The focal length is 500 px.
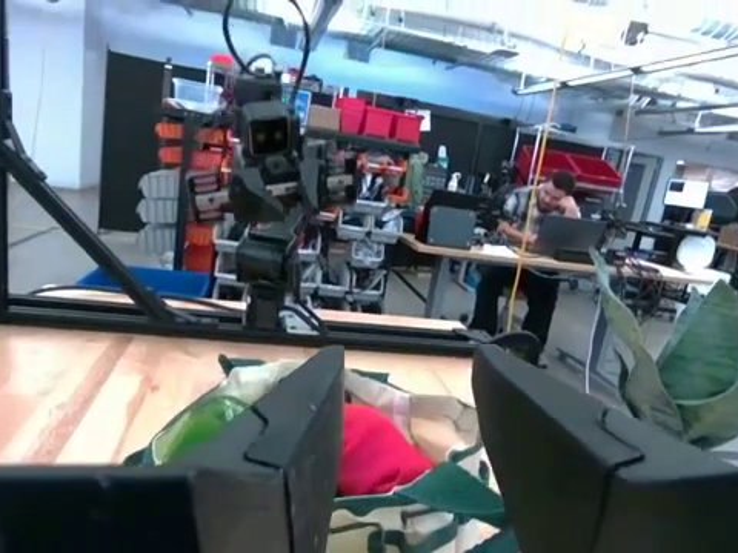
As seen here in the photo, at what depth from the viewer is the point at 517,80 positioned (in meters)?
5.081

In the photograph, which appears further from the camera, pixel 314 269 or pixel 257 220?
pixel 314 269

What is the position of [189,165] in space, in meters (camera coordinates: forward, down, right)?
(2.578, -0.579, -0.934)

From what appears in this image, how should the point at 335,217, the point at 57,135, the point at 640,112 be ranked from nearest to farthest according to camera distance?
the point at 335,217, the point at 57,135, the point at 640,112

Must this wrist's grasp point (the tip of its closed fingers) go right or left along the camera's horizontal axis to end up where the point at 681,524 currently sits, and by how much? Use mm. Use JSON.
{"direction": "right", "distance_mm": 21}

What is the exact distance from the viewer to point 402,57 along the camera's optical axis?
4.967 meters

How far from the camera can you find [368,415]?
31.1 cm

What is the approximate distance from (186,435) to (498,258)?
7.430 feet

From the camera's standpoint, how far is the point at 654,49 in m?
4.497

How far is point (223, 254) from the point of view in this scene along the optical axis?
91.51 inches

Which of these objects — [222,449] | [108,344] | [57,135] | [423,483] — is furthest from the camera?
[57,135]

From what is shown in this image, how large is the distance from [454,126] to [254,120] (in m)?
4.600

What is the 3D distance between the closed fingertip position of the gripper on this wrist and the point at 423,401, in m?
0.220

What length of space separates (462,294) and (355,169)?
2.873 metres

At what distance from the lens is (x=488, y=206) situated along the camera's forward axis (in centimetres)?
269.3

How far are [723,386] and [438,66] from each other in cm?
513.2

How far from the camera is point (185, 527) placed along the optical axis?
0.117 ft

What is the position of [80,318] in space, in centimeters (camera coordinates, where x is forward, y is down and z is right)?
(66.9, 5.8, -39.4)

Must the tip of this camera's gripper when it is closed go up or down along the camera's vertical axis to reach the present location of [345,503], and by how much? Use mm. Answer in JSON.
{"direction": "down", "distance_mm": 80}

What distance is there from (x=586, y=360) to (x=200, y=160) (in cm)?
261.4

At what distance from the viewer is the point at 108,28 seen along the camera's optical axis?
441.6 centimetres

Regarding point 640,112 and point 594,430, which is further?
point 640,112

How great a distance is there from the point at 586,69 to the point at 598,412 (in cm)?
559.6

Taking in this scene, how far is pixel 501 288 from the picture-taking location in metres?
2.742

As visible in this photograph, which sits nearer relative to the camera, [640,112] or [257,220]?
[257,220]

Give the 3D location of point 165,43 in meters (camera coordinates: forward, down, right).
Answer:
(4.436, -2.091, -1.832)

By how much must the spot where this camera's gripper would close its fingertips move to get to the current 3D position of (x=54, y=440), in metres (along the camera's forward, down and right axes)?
(0.327, 0.127, -0.290)
